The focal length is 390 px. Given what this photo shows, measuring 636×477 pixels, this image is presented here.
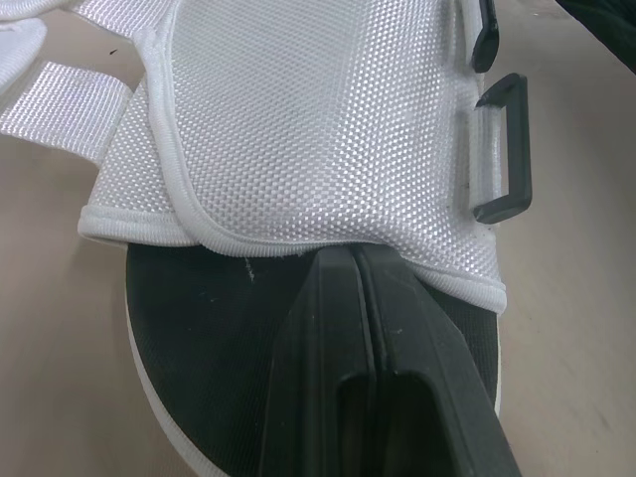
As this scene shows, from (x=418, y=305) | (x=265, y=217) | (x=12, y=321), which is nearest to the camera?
(x=418, y=305)

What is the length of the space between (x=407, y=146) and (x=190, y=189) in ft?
0.185

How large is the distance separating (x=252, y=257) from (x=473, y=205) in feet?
0.187

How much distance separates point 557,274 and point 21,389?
16.5 centimetres

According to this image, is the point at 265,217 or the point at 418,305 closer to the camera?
the point at 418,305

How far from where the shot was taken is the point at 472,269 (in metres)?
0.095

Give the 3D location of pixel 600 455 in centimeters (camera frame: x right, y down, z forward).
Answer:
(6.9, 5.4, 9.5)

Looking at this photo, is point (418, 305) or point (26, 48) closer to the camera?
point (418, 305)

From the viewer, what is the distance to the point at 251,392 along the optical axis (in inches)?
3.39

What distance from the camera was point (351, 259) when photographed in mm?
74

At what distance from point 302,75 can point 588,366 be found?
114 mm

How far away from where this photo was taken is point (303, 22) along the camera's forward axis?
0.363 feet

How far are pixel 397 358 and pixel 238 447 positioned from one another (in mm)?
46

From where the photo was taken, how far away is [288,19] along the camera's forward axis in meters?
0.112

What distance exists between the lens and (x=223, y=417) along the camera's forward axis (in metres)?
0.085

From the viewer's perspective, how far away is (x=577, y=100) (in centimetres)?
19.3

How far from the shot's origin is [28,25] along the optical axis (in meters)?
0.126

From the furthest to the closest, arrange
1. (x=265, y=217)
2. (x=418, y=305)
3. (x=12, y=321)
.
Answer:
(x=12, y=321), (x=265, y=217), (x=418, y=305)

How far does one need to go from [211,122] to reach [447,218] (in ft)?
0.220

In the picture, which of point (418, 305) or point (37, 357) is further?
point (37, 357)

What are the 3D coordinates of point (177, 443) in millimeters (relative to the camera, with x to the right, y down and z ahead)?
(-31, 45, 85)

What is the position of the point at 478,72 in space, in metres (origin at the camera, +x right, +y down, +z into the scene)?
(0.046, -0.048, 0.113)

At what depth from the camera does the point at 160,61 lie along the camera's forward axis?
0.117m
